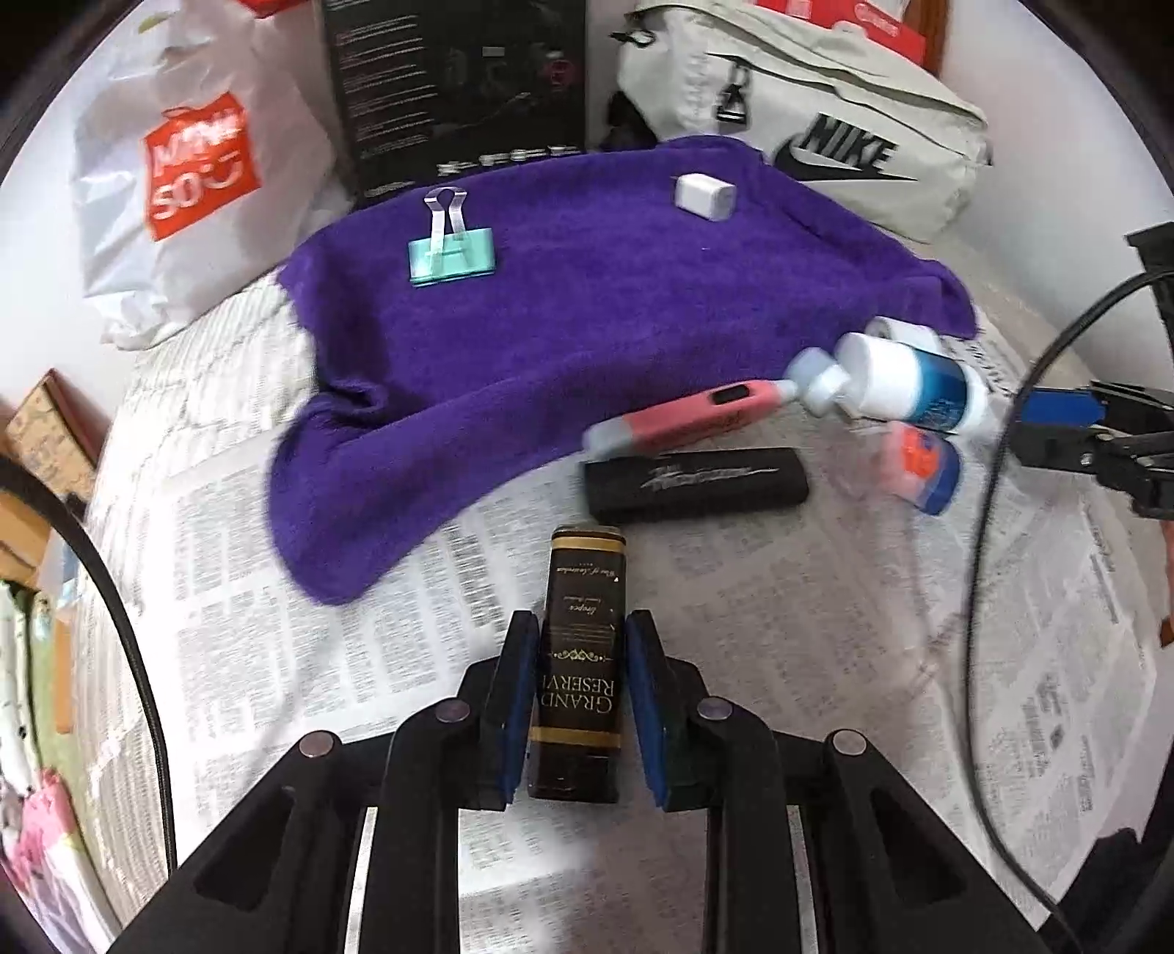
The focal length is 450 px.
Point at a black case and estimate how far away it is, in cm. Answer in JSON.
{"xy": [764, 478], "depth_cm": 14.2}
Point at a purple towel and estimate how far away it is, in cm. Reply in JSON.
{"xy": [617, 303], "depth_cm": 19.7}
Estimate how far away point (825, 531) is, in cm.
14.3
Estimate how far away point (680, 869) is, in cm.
8.9
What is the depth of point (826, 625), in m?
0.125
